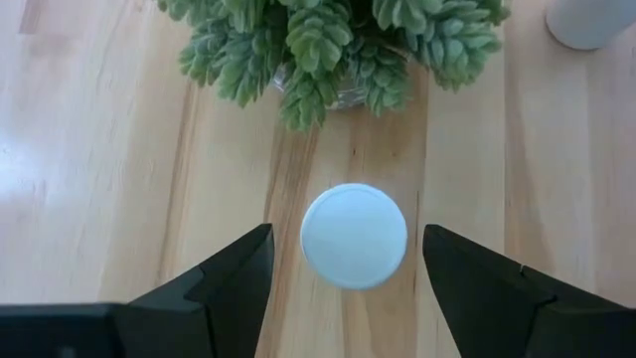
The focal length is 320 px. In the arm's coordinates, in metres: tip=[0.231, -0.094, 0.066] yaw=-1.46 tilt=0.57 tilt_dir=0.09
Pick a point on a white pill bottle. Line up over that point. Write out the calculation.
White pill bottle: at (355, 236)
Spot straight below the gripper: (350, 238)
Error right in the picture ≈ 0.002 m
Error up in the picture ≈ 0.001 m
Picture right, in the arm's axes = (cos(yaw), sin(yaw)) = (cos(-1.46), sin(-1.46)) = (0.111, -0.994)
Picture up, in the arm's axes = (-sin(yaw), cos(yaw)) = (0.994, 0.111)
Move = error right × picture right + error up × picture up = 0.002 × (0.111, -0.994) + 0.001 × (0.994, 0.111) = (0.001, -0.002) m
New position = tip + move = (0.231, -0.094) + (0.001, -0.002) = (0.232, -0.096) m
Distance to move = √(0.001² + (-0.002)²) = 0.002 m
Lined up to begin with (within 0.02 m)? 0.002 < 0.02, so yes
